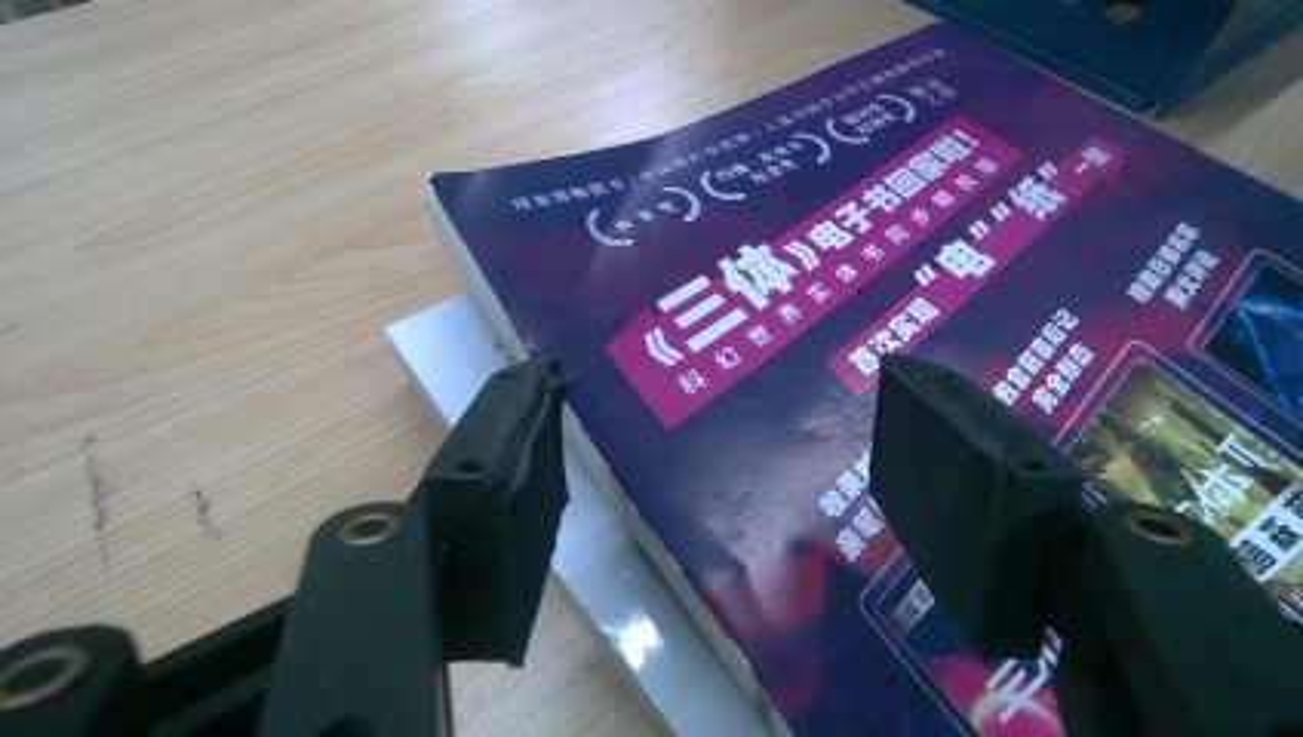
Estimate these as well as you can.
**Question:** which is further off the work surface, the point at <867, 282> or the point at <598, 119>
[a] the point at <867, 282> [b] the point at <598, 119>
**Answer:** a

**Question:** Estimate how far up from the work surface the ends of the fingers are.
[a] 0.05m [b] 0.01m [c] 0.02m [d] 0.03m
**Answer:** a

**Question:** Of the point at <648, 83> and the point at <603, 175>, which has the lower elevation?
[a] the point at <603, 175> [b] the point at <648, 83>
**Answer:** b

